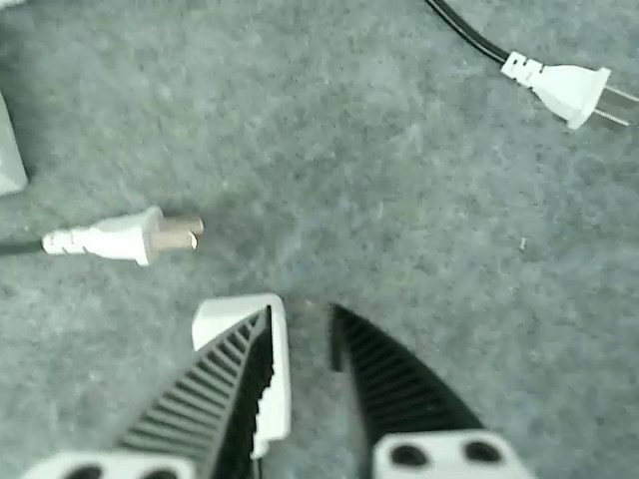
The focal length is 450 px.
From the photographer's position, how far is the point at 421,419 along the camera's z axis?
0.275ft

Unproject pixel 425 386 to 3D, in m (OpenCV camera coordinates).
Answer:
(0.024, 0.031, 0.094)

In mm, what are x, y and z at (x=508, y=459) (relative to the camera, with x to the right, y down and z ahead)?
(32, 37, 74)

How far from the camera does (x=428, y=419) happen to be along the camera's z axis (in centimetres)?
8.4

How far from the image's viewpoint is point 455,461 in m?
0.073

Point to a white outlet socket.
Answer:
[240,317]

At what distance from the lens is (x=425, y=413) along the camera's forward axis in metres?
0.085

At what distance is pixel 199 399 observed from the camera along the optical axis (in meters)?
0.090

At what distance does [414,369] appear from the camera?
3.92 inches

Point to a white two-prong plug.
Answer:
[120,237]

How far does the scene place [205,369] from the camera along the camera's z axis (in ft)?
0.326

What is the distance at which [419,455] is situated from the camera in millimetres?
75
